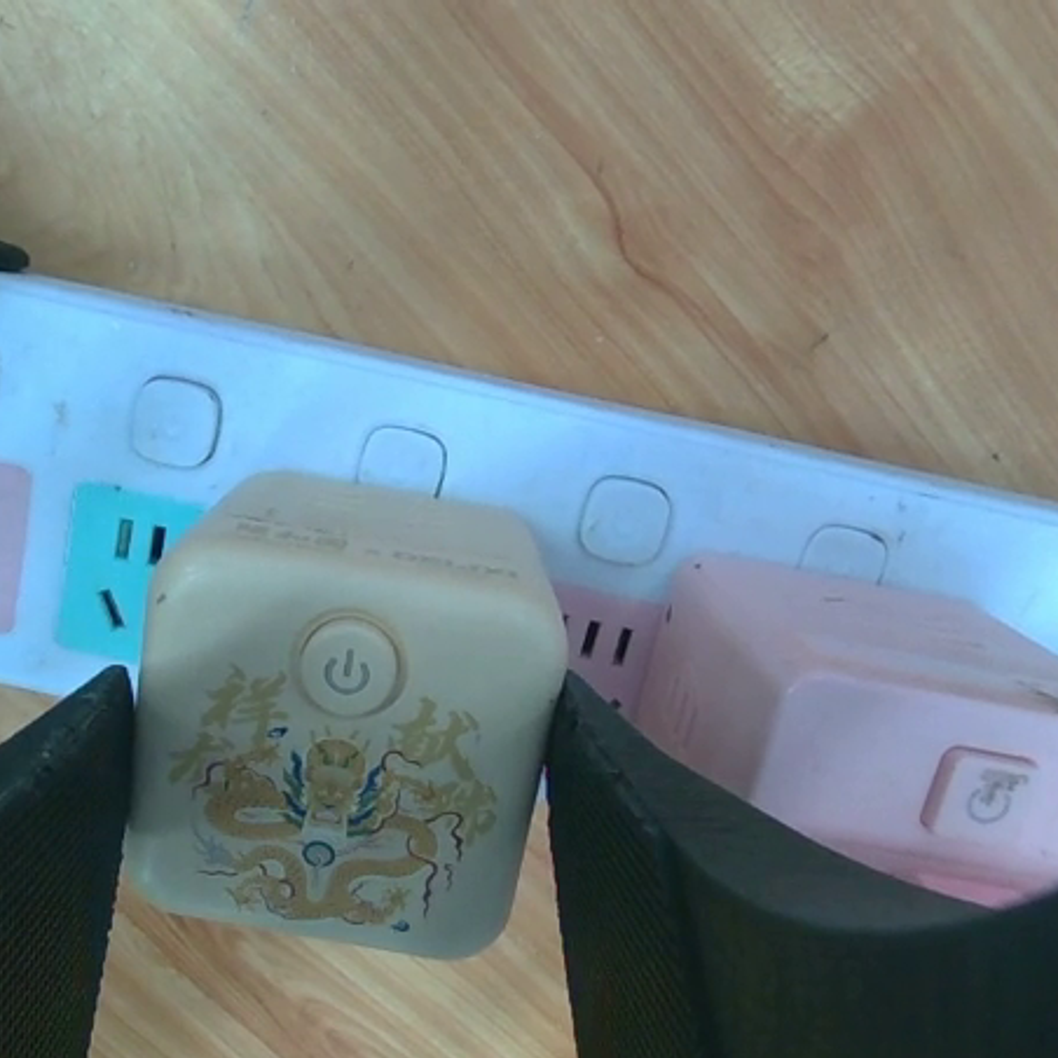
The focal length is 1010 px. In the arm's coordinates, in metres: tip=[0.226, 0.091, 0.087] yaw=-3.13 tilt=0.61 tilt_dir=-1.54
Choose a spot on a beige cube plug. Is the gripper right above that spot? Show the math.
Beige cube plug: pixel (352, 626)
Spot straight below the gripper: (341, 688)
Gap right in the picture ≈ 0.002 m
Gap up in the picture ≈ 0.016 m
Picture right, in the arm's axes = (cos(yaw), sin(yaw)) = (cos(-3.13), sin(-3.13)) = (-1.000, -0.012)
Picture up, in the arm's axes = (-sin(yaw), cos(yaw)) = (0.012, -1.000)
Move = gap right × picture right + gap up × picture up = 0.002 × (-1.000, -0.012) + 0.016 × (0.012, -1.000) = (-0.002, -0.016) m
New position = tip + move = (0.226, 0.091) + (-0.002, -0.016) = (0.224, 0.075) m
Distance to move = √((-0.002)² + (-0.016)²) = 0.016 m
Lined up (within 0.02 m)? 0.016 < 0.02, so yes
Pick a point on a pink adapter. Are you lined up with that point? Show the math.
Pink adapter: pixel (939, 750)
Spot straight below the gripper: (341, 688)
Gap right in the picture ≈ 0.078 m
Gap up in the picture ≈ -0.001 m
Picture right, in the arm's axes = (cos(yaw), sin(yaw)) = (cos(-3.13), sin(-3.13)) = (-1.000, -0.012)
Picture up, in the arm's axes = (-sin(yaw), cos(yaw)) = (0.012, -1.000)
Move = gap right × picture right + gap up × picture up = 0.078 × (-1.000, -0.012) + (-0.001) × (0.012, -1.000) = (-0.078, 0.000) m
New position = tip + move = (0.226, 0.091) + (-0.078, 0.000) = (0.148, 0.091) m
Distance to move = √((-0.078)² + 0.000²) = 0.078 m
Lined up (within 0.02 m)? 0.078 ≥ 0.02, so no
